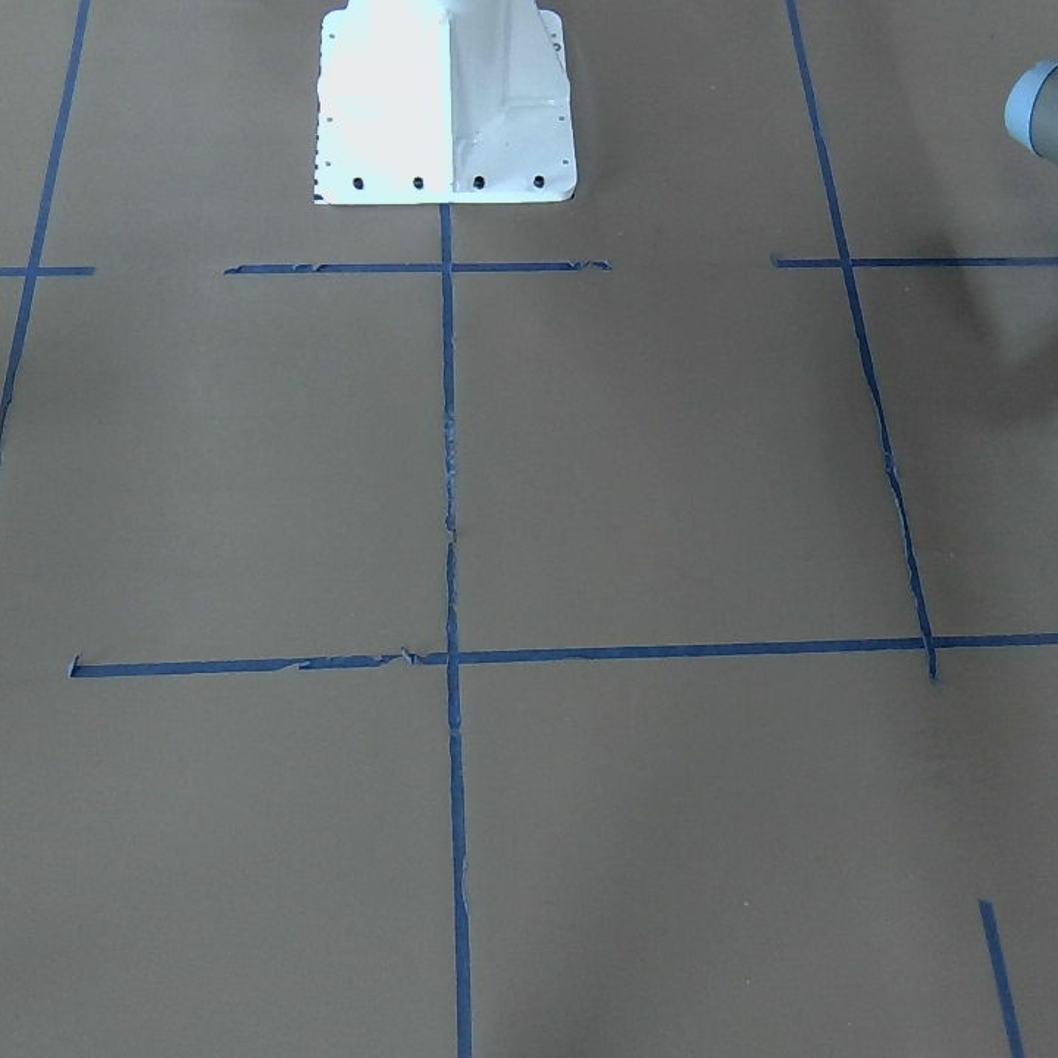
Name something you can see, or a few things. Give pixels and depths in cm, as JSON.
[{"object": "white pedestal column with base", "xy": [419, 102], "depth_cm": 99.5}]
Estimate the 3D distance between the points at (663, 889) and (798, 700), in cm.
19.1
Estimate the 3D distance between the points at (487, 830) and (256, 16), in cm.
91.3
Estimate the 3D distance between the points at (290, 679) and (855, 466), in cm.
53.4
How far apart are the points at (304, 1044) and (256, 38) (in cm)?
99.9
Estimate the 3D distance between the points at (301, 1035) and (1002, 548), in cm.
69.6
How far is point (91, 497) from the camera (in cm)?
87.9
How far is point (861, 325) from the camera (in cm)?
99.3
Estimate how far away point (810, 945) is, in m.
0.757
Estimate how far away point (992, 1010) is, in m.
0.741
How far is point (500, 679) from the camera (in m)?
0.829
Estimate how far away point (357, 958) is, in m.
0.741
